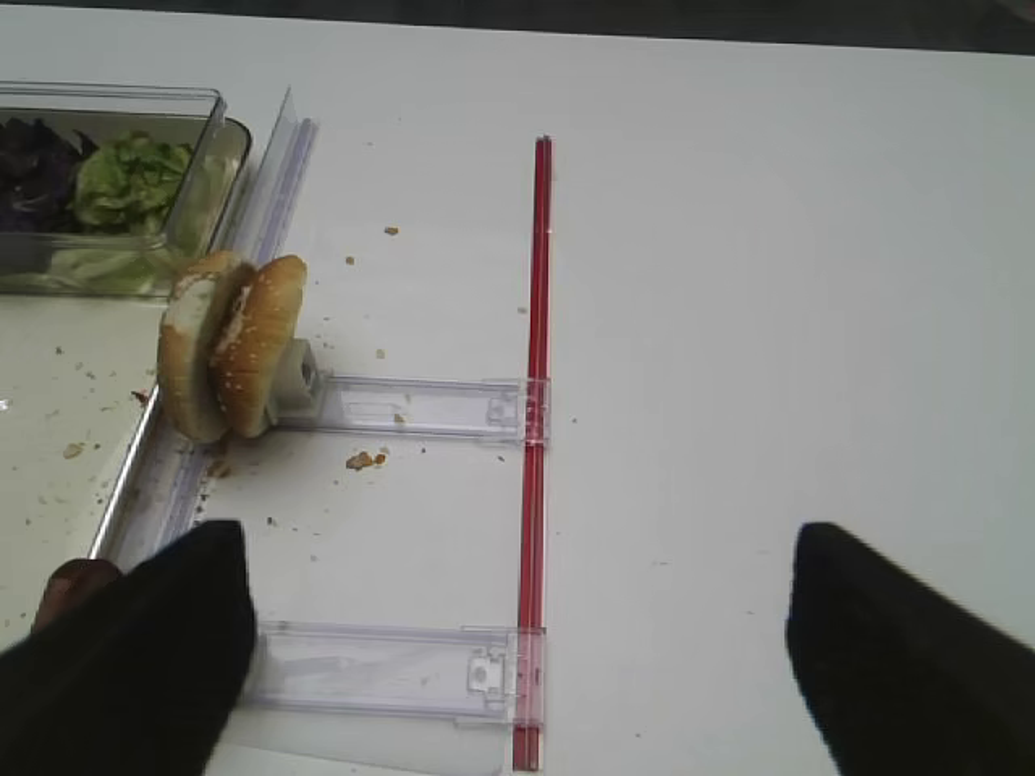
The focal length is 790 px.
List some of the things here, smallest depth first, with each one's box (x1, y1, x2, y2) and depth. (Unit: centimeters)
- red strip: [513, 137, 551, 771]; 31.5 cm
- bread bun: [210, 255, 307, 438]; 33.7 cm
- bread bun: [157, 251, 254, 443]; 33.8 cm
- clear plastic container: [0, 82, 251, 296]; 43.3 cm
- green lettuce: [73, 131, 191, 234]; 46.2 cm
- purple lettuce: [0, 118, 97, 233]; 47.7 cm

